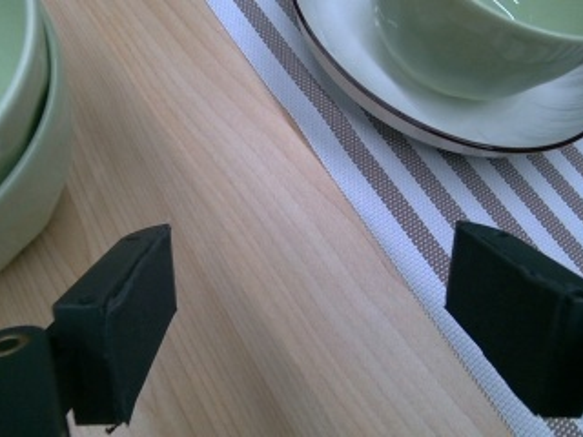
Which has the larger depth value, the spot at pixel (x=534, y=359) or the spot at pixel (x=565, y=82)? The spot at pixel (x=565, y=82)
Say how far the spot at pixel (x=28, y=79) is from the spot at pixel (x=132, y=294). 5.6 cm
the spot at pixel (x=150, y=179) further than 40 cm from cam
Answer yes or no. No
